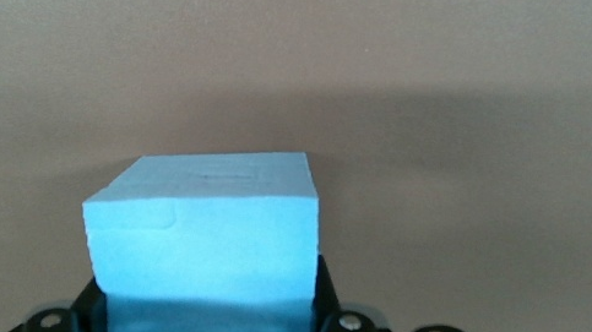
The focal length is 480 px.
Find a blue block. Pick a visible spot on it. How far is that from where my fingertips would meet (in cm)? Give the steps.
Where the fingertips would meet: at (219, 277), depth ≈ 16.4 cm
Blue block: at (202, 240), depth ≈ 12.2 cm
Ahead = object depth - fingertip depth = 12.2 - 16.4 = -4.2 cm
Right of the fingertips ≈ -0.2 cm
Down from the fingertips ≈ -2.5 cm
Straight-line distance = √(ahead² + right² + down²) = √((-4.2)² + (-0.2)² + (-2.5)²) = 4.9 cm
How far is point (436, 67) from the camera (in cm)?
17.8
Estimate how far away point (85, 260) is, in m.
0.187
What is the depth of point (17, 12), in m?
0.172
